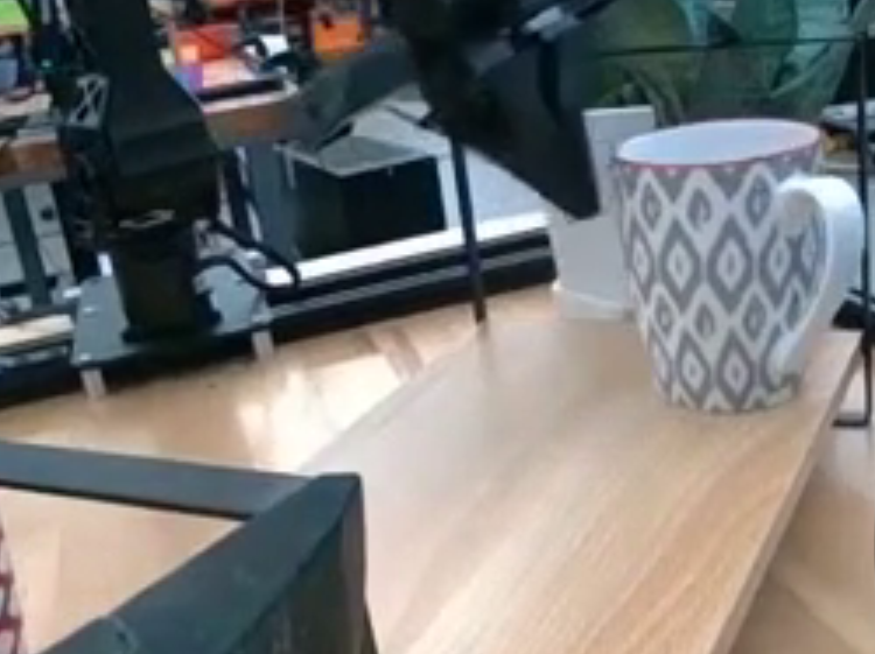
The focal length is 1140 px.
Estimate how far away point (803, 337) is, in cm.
43.9
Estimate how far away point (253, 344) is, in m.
0.717
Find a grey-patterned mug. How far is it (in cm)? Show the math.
Location: (740, 225)
Opposite edges: (728, 123), (770, 403)
Span in pixels = √((770 - 728)² + (403 - 123)²) = 283 px
True span ≈ 11.4 cm
Depth = focal length · true span / span in pixels = 1140 · 11.4 / 283 = 45.9 cm
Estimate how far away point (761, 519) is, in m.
0.376
